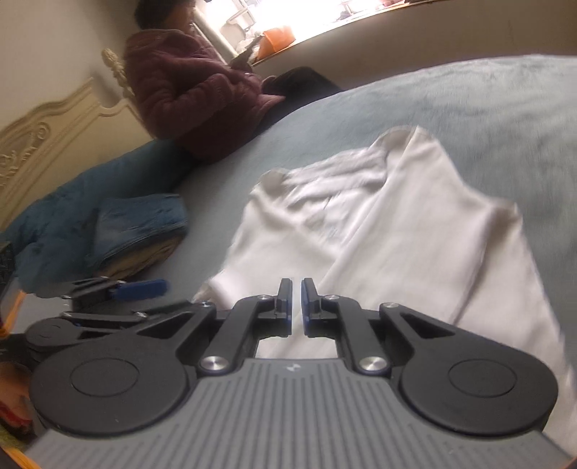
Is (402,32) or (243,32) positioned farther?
(243,32)

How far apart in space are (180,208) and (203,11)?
5.731ft

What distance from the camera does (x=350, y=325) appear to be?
7.7cm

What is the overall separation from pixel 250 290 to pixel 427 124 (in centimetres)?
39.0

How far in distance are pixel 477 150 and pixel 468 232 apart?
156 millimetres

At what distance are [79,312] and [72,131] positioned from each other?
4.622 feet

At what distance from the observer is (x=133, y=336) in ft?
0.202

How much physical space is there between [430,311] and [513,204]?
15.6 centimetres

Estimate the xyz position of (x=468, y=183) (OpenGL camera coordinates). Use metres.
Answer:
(0.214, 0.050, -0.279)

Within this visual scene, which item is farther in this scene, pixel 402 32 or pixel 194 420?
pixel 402 32

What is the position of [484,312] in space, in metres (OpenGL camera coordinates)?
(0.162, -0.075, -0.178)

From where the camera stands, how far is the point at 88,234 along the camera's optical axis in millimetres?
702

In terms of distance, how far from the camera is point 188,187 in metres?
0.838

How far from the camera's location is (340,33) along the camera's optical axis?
1136 mm

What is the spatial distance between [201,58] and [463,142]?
803 millimetres

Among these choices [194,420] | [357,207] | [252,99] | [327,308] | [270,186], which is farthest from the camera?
[252,99]

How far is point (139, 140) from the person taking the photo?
1.313 m

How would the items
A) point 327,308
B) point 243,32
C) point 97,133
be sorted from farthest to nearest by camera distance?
point 243,32
point 97,133
point 327,308

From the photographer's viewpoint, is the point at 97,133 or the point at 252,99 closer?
the point at 252,99

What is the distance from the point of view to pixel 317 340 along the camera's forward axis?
0.806ft

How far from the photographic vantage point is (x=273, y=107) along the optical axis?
89.0 cm

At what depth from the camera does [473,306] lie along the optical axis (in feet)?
0.619

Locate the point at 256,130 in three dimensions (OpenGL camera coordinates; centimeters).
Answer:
(-12.6, 31.9, -87.0)
